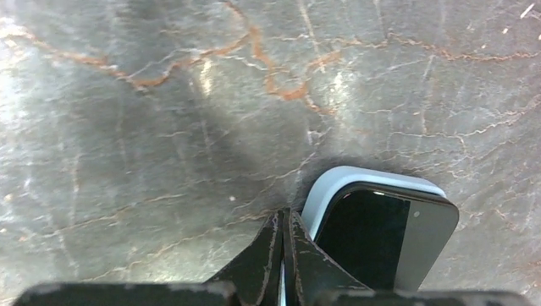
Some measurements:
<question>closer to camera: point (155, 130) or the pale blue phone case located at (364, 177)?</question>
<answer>point (155, 130)</answer>
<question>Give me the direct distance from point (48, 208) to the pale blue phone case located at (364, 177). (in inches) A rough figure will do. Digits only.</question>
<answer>4</answer>
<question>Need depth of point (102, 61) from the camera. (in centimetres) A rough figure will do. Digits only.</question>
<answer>10</answer>
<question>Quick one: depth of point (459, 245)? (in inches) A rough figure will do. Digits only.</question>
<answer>8</answer>
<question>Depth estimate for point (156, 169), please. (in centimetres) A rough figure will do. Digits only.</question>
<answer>12</answer>
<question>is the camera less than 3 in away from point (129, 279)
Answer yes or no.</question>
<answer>No</answer>
